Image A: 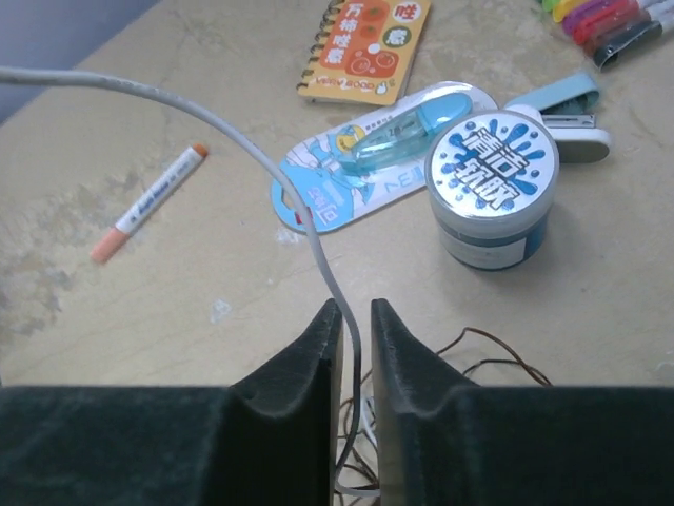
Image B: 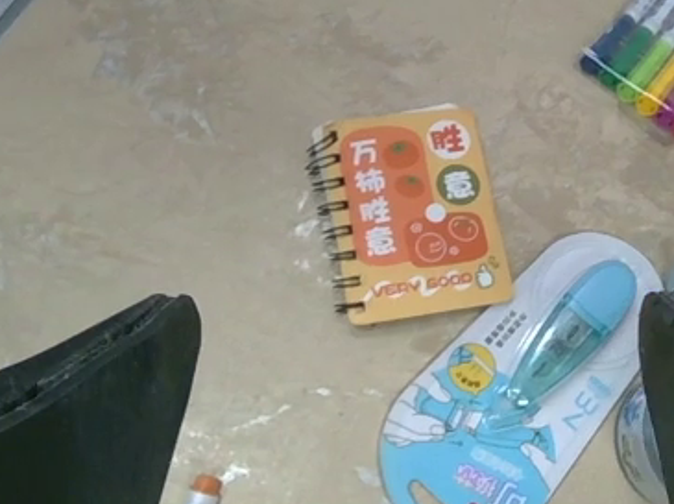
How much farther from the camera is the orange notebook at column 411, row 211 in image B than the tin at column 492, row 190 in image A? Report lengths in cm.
17.1

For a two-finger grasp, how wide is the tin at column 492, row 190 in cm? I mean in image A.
6.3

